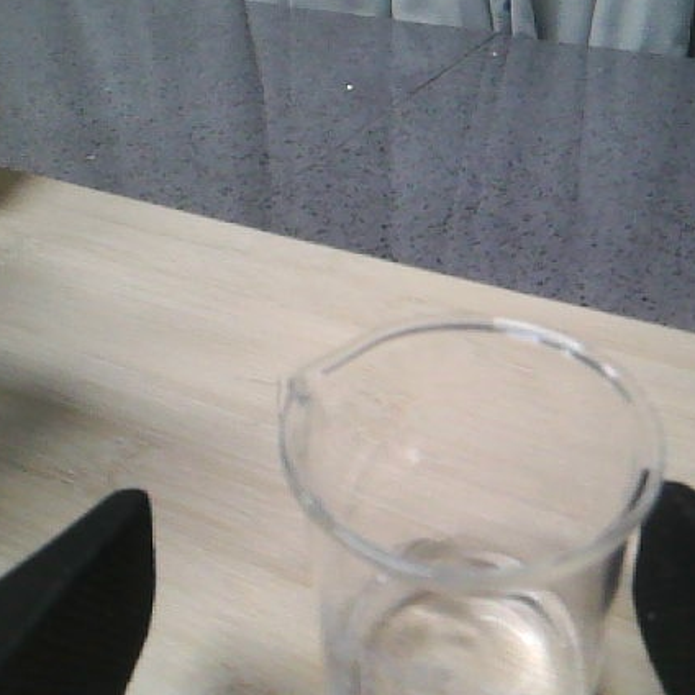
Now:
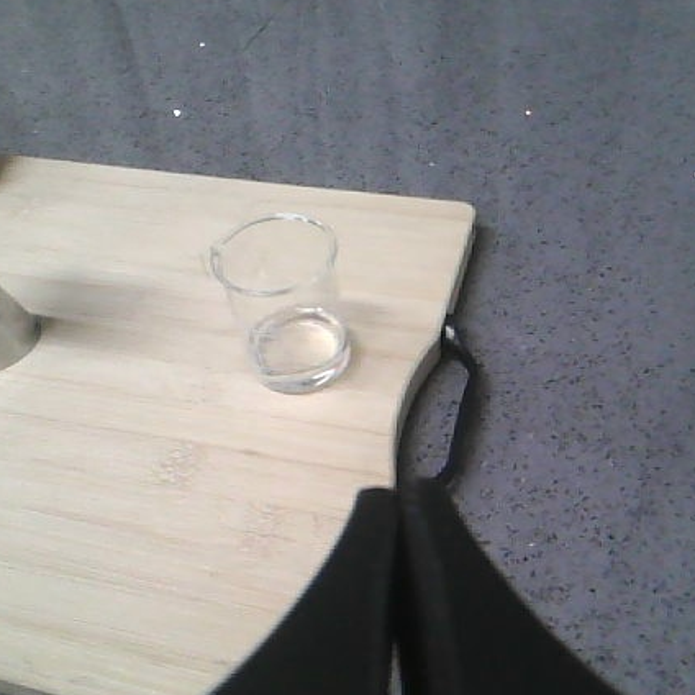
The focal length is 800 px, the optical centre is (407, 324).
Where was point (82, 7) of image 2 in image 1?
[208, 36]
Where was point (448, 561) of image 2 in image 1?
on the gripper
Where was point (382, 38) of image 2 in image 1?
[604, 107]
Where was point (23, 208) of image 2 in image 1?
[7, 252]
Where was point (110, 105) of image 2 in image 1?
[205, 140]
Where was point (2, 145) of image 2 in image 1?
[38, 167]
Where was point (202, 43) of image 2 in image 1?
[350, 86]
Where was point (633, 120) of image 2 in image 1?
out of view
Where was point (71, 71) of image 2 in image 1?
[168, 96]
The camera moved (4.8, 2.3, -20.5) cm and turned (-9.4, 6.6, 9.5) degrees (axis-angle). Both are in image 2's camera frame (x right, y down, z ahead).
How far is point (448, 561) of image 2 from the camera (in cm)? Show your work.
In image 1: it moves with the camera, so can't triangulate
Depth by eye ~ 9.0 cm
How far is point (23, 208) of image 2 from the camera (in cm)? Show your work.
In image 1: (7, 252)
Lens distortion: small
With the camera's turn undone = (7, 252) rotated by (9.4, -6.6, -9.5) degrees = (-145, 190)
Shift in x = -145 - 23 = -168 px
Pixels from centre = -145 - 407 = -552 px
Depth = (focal length * move right - pixels from centre * move ahead) / shift = (800 * 4.8 - (-552) * (-20.5)) / (-168) = (3840 - 11316) / (-168) = -7476 / (-168) = 44.5 cm
